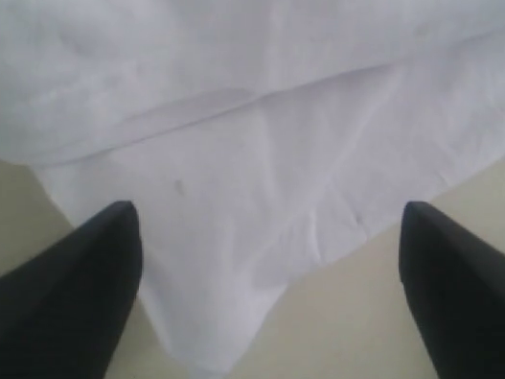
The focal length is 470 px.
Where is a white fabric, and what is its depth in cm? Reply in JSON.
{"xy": [269, 90], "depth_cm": 18.7}
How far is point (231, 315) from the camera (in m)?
0.217
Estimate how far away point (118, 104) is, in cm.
16.7
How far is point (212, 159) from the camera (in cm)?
18.8
